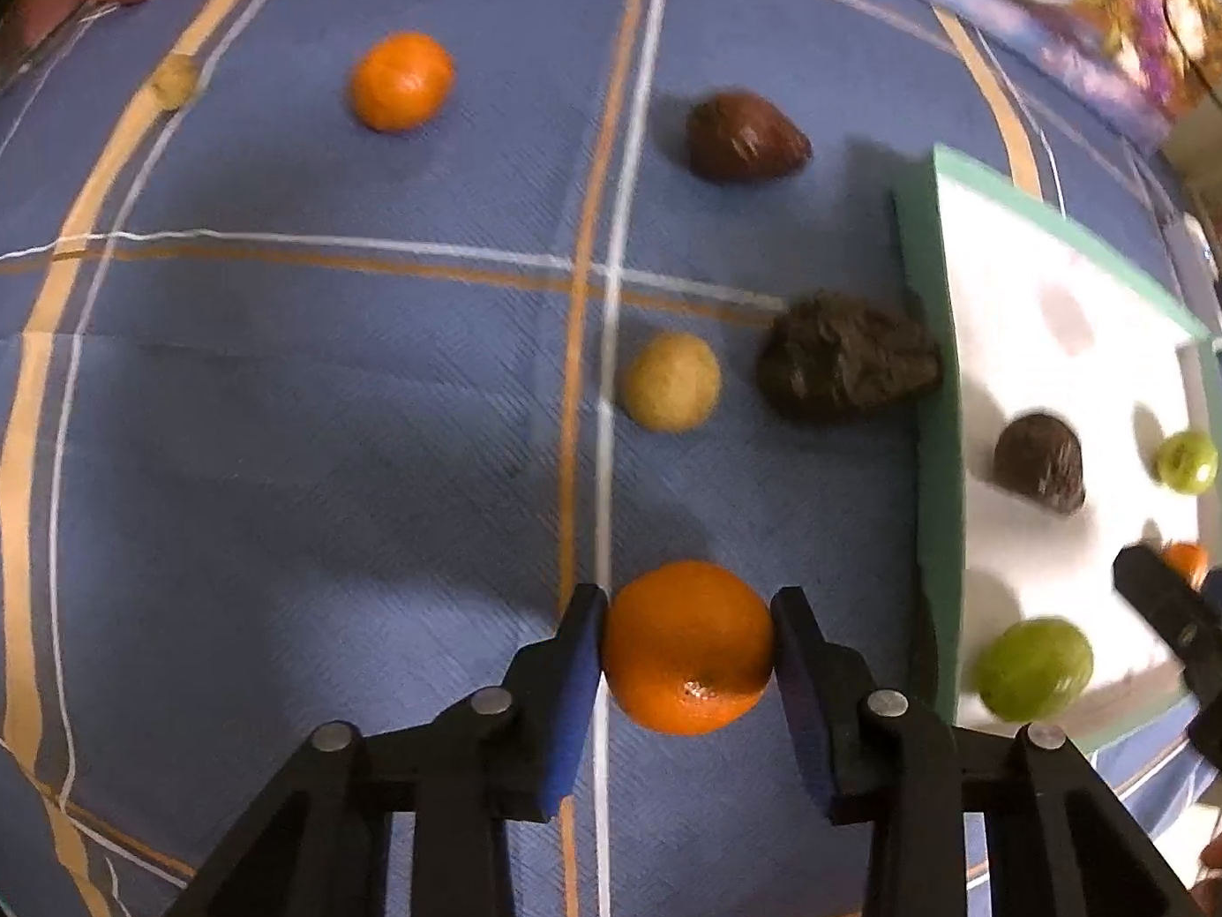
What's the range from the camera to the blue checked worktop?
11.9 cm.

What gripper opening do I need for the yellow fruit at (674, 394)?
2.6 cm.

In terms of distance to the camera, which is greater: the orange or the dark wrinkled fruit at (846, 367)?
The dark wrinkled fruit.

If you stretched a string from the blue checked worktop at (276, 409) straight to the yellow fruit at (674, 394), how long would it be?
11.1 cm.

